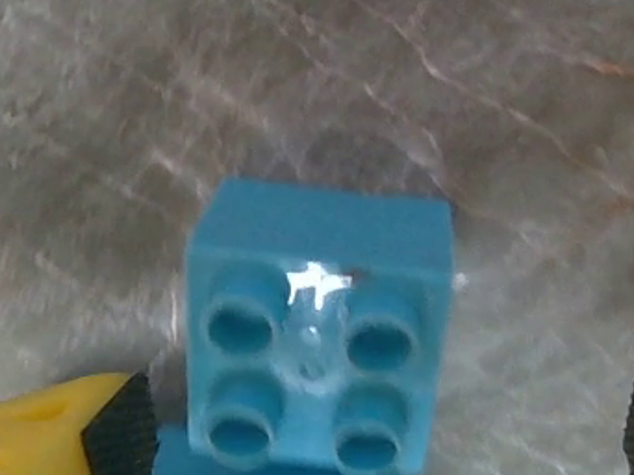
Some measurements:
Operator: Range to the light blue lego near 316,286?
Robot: about 8.5 cm
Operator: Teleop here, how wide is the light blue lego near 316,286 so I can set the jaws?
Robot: about 3.1 cm
